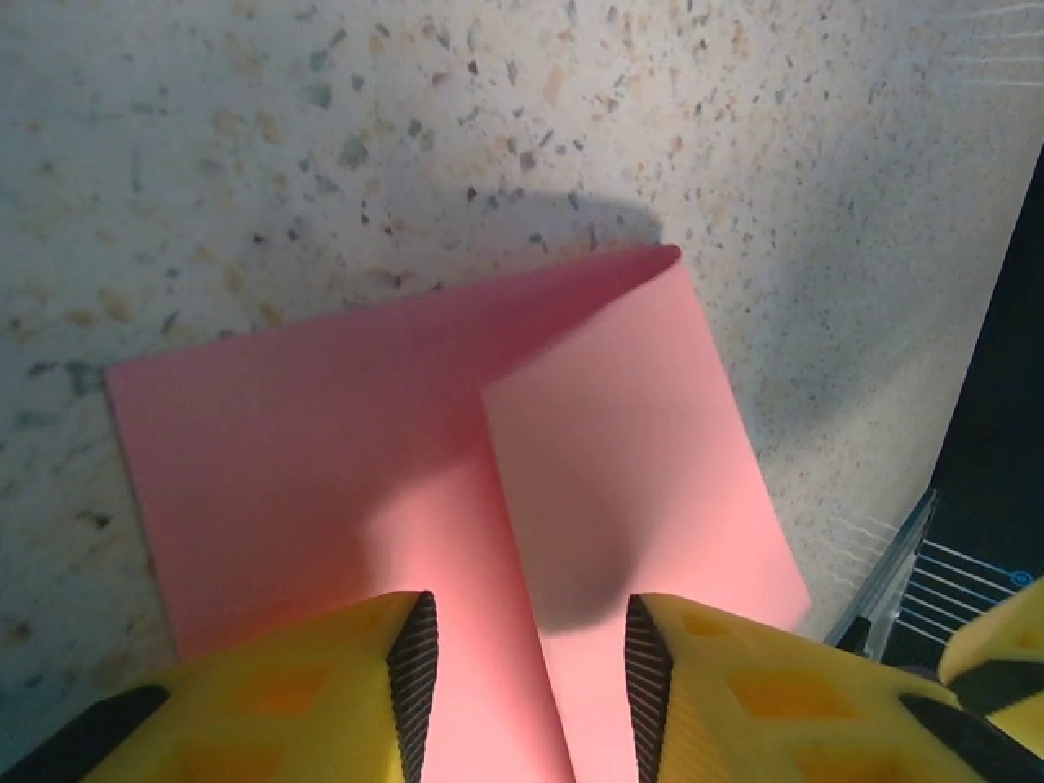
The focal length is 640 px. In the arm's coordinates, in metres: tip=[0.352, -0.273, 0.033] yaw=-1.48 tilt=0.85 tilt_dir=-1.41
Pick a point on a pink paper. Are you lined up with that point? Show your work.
Pink paper: pixel (328, 464)
Going straight down, the gripper lands at: (462, 578)
Error right in the image ≈ -0.018 m
Error up in the image ≈ 0.028 m
Image right, in the arm's axes = (cos(yaw), sin(yaw)) = (cos(-1.48), sin(-1.48)) = (0.091, -0.996)
Image up, in the arm's axes = (-sin(yaw), cos(yaw)) = (0.996, 0.091)
Move = error right × image right + error up × image up = -0.018 × (0.091, -0.996) + 0.028 × (0.996, 0.091) = (0.026, 0.020) m
Target = tip + move = (0.352, -0.273) + (0.026, 0.020) = (0.378, -0.253) m
Distance to move = √(0.026² + 0.020²) = 0.033 m
Lined up (within 0.02 m)? 0.033 ≥ 0.02, so no
